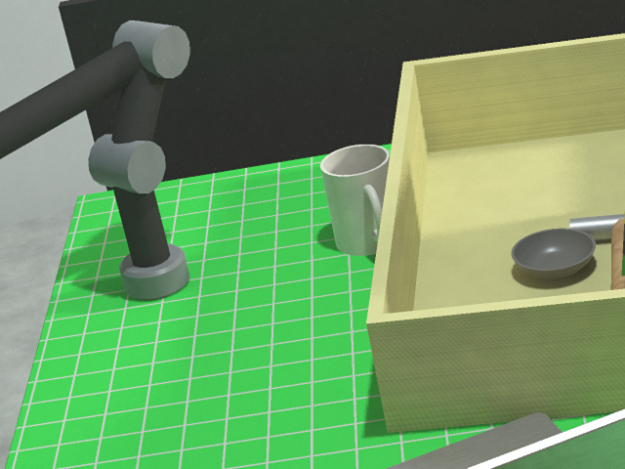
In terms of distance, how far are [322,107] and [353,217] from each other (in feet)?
1.681

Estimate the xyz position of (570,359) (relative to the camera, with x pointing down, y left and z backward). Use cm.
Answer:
(11.2, -23.2, -154.7)

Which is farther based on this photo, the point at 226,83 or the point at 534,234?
the point at 226,83

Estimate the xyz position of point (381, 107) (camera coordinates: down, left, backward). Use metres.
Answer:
(-0.175, -0.095, -2.384)

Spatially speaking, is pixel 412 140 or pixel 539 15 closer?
pixel 412 140

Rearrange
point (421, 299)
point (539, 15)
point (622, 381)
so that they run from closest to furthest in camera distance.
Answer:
point (622, 381)
point (421, 299)
point (539, 15)

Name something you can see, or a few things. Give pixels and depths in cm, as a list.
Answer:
- bowl [554, 252]: 183.0 cm

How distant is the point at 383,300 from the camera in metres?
1.582

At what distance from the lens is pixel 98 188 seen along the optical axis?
167.40 inches

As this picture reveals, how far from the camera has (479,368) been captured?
156.2 cm

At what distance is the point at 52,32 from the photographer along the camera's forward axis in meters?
4.059

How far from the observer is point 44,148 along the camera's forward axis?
13.672 feet

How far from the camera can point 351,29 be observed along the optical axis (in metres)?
2.330

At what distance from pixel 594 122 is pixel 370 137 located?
1.381 feet

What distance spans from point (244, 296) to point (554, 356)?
44.8 cm

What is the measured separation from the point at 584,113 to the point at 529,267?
1.175 ft

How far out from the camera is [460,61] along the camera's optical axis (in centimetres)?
205.1

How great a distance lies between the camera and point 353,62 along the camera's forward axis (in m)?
2.352
